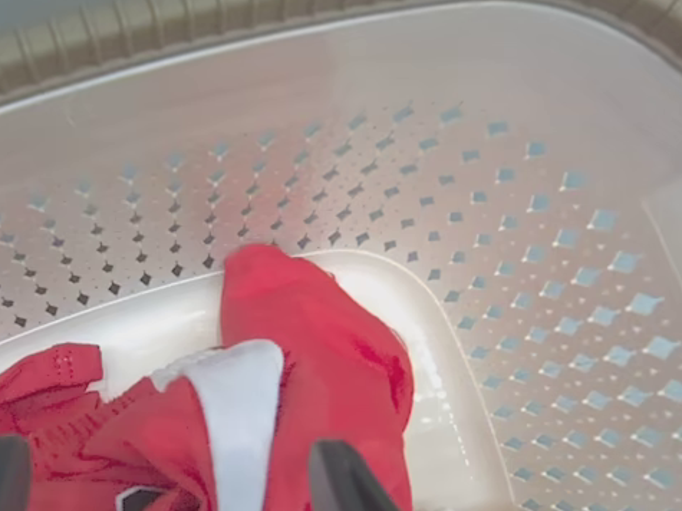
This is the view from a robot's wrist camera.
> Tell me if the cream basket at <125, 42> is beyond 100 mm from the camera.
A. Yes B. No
A
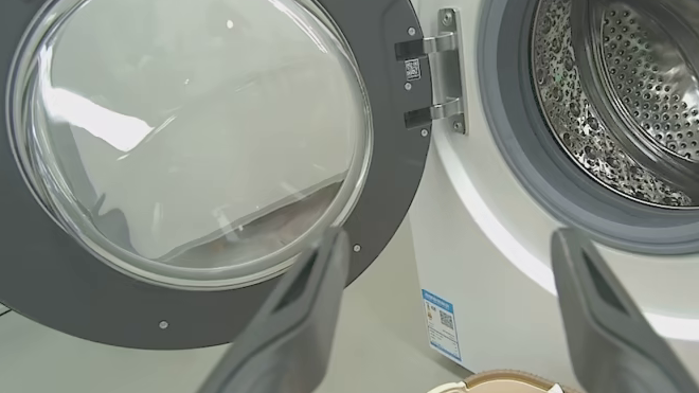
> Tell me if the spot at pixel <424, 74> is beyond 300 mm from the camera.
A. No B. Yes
B
